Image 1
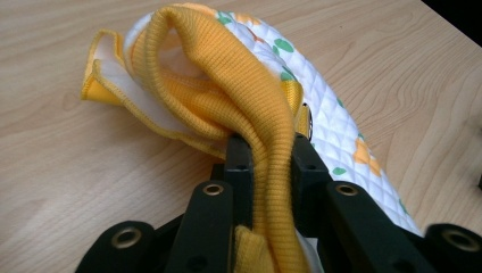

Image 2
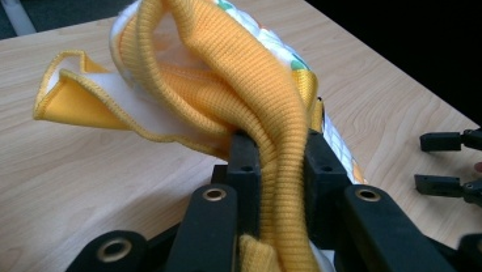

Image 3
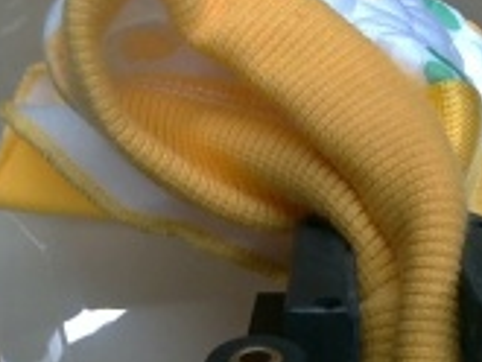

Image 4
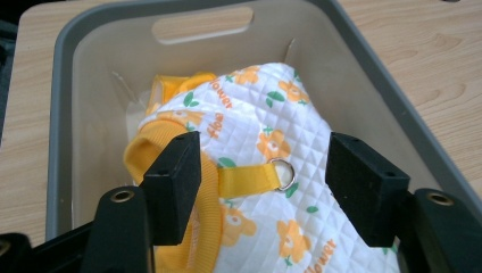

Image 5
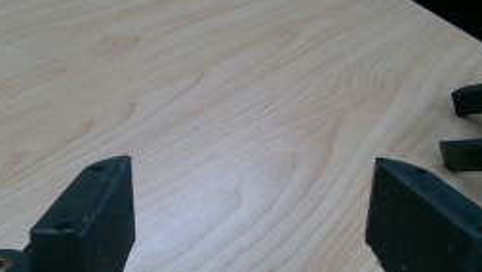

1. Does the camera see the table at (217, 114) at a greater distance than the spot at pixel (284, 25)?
Nope
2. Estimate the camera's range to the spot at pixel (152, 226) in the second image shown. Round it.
9 in
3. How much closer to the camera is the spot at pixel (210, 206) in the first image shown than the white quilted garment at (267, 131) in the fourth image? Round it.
5 in
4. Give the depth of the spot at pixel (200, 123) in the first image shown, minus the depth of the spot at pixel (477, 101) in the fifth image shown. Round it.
-10 in
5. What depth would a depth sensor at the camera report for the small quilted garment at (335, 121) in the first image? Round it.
5 in
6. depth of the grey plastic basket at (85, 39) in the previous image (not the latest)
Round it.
6 in
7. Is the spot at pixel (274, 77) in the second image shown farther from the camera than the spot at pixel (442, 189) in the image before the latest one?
Nope
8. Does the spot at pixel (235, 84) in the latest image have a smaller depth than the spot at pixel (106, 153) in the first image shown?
Nope
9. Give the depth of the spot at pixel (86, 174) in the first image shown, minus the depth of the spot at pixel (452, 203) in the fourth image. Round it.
3 in
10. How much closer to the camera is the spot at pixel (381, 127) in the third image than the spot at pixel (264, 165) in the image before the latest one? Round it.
4 in
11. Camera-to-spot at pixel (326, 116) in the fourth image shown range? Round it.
8 in
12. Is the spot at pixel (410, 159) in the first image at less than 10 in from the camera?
Yep
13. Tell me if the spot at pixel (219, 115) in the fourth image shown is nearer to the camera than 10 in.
Yep
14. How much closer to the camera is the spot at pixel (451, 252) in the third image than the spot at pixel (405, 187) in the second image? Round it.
9 in
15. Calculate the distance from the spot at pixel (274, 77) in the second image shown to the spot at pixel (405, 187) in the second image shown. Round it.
11 in
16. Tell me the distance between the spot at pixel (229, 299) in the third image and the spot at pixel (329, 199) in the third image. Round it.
4 in
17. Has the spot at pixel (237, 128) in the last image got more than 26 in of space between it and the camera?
Nope
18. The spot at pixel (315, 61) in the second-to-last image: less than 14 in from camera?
Yep
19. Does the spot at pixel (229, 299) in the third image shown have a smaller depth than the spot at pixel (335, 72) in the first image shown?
Yep
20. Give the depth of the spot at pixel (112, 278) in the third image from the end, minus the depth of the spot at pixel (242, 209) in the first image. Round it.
5 in
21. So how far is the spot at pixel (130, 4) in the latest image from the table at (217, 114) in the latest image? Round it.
6 in
